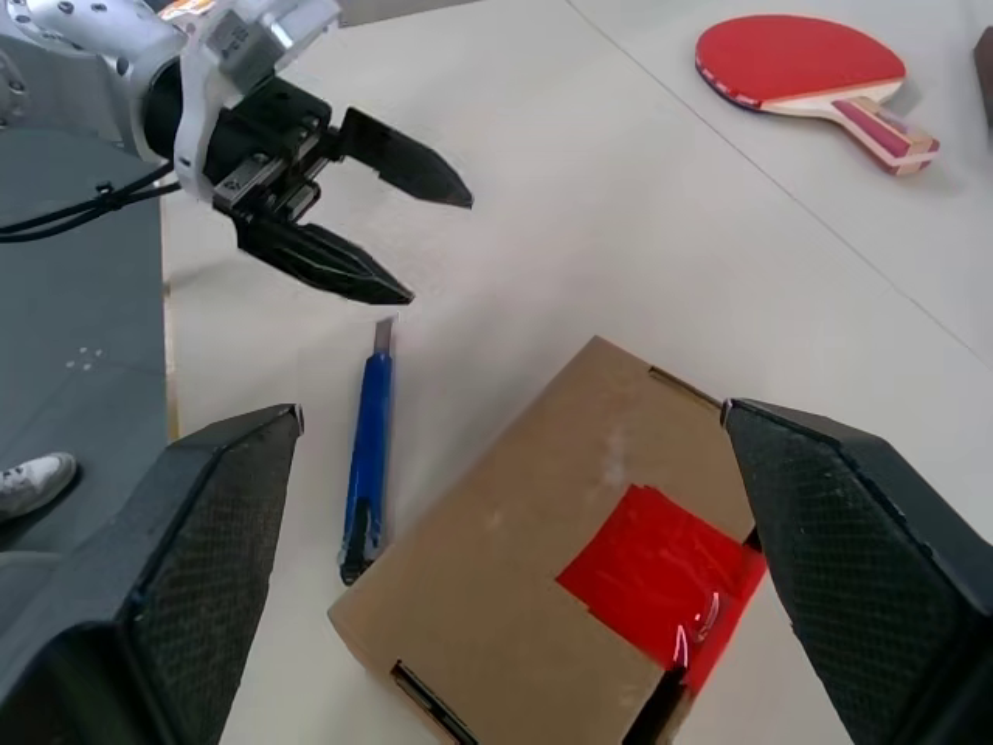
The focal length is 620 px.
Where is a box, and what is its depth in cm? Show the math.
Position in the image: (587, 551)
Opposite edges: (472, 467), (698, 688)
Size in the image = √((698 − 472)² + (688 − 467)²) = 316 px
True size ≈ 9.4 cm
Depth = focal length × true size / size in the image = 620 × 9.4 / 316 = 18.4 cm
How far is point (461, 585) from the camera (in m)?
0.185
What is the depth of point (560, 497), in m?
0.202
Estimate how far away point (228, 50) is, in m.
0.211
